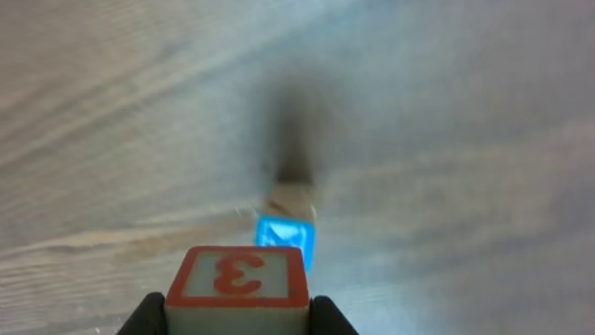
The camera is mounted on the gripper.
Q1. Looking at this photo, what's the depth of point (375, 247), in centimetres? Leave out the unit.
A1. 32.8

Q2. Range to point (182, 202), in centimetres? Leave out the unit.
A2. 32.3

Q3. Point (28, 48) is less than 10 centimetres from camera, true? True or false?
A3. false

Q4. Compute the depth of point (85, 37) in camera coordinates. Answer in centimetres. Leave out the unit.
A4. 29.9

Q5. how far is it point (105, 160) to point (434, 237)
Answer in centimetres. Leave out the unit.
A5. 25.3

